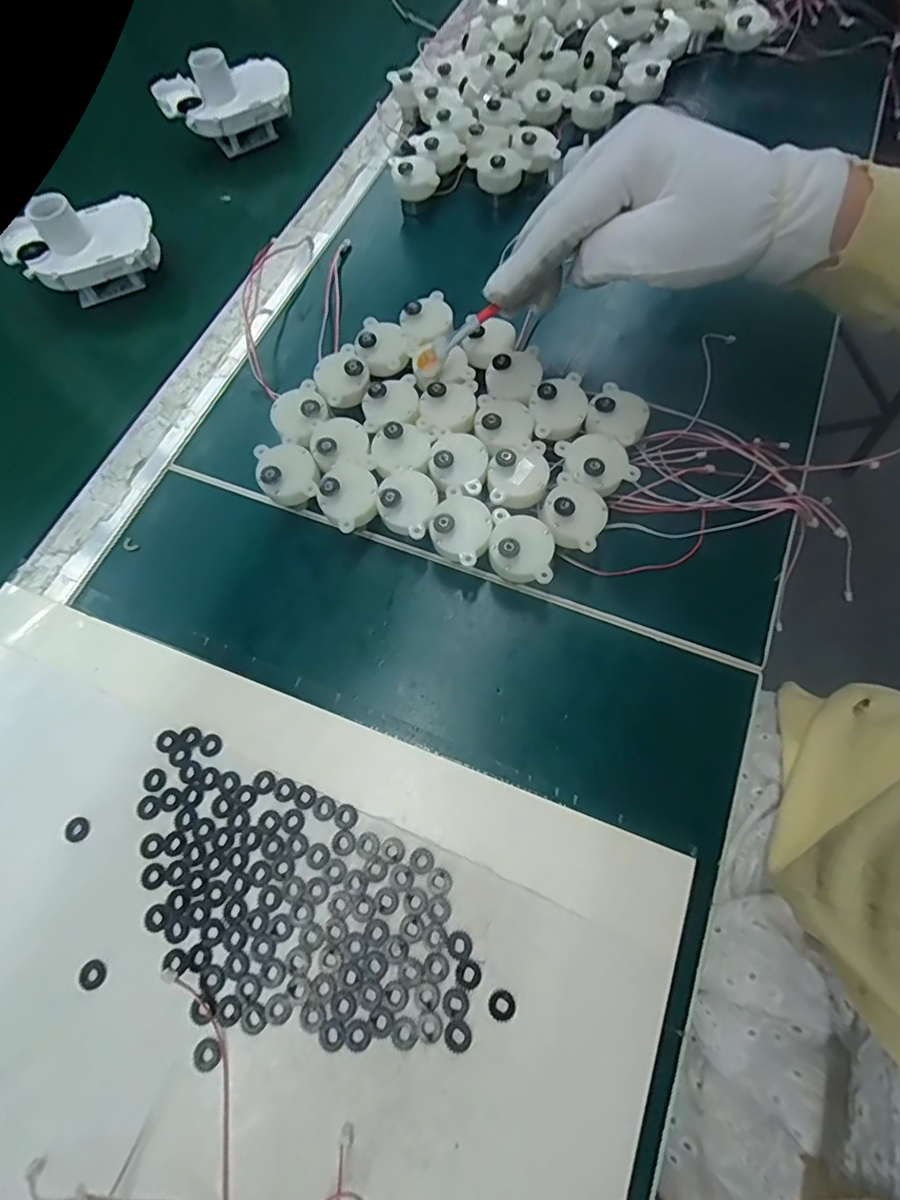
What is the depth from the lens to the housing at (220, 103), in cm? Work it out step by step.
Edges: (151, 93), (290, 93)
Real span parallel to the image plane ≈ 11.3 cm
Apparent span = 290 - 151 = 139 px
Focal length ≈ 550 px
Distance = focal length * real span / apparent span = 550 * 11.3 / 139 = 44.7 cm
